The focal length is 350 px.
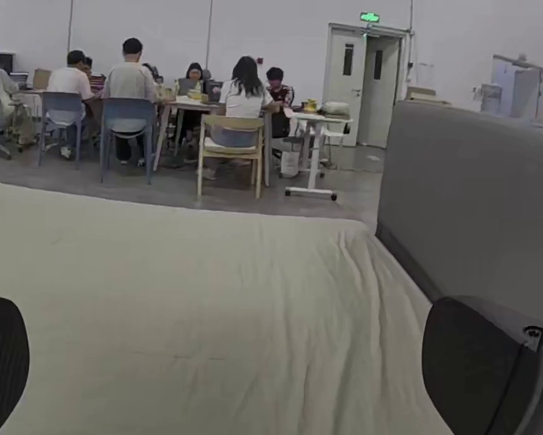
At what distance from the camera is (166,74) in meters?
5.391

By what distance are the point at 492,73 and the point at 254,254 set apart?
7376 millimetres

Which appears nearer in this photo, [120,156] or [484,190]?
[484,190]

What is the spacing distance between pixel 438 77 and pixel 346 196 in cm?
417.9

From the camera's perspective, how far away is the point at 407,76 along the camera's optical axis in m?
5.884

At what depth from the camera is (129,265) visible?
0.933 m

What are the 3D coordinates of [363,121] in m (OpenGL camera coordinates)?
(1.806, 1.773, -6.540)

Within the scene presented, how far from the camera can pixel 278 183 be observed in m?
3.699

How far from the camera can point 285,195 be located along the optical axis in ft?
10.944

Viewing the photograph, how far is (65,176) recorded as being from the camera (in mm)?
2967

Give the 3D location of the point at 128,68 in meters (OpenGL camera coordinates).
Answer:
(-1.292, 1.321, -2.816)

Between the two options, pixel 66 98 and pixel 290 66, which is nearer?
pixel 66 98

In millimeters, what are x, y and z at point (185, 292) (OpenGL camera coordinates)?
(-210, -192, -867)

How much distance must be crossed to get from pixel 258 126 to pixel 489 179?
232.1 centimetres

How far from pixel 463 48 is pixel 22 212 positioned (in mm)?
7347

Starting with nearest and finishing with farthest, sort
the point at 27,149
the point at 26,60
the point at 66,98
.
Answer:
the point at 66,98 → the point at 27,149 → the point at 26,60

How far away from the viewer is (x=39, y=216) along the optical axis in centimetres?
109.4

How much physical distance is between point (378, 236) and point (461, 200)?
0.554 meters

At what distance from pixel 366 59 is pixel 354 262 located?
595.6 centimetres

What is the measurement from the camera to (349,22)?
5.393 metres

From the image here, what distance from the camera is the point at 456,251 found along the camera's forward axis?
2.783 feet

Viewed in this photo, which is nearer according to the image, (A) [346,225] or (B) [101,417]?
(B) [101,417]

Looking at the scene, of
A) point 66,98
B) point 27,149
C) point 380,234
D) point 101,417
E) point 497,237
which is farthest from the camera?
point 27,149
